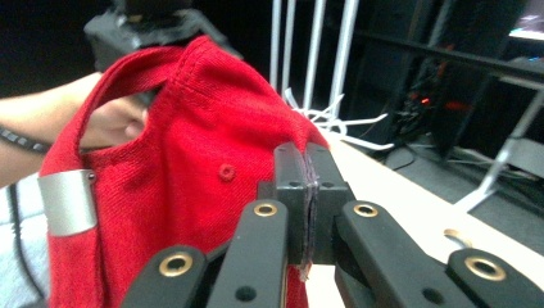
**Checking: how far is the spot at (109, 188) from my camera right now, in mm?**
121

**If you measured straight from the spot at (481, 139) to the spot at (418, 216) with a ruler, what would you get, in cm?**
185.8

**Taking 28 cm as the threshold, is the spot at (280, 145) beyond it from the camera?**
no

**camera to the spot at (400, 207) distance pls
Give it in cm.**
54.9

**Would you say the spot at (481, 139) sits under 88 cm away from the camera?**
no

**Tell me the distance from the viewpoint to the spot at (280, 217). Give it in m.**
0.068

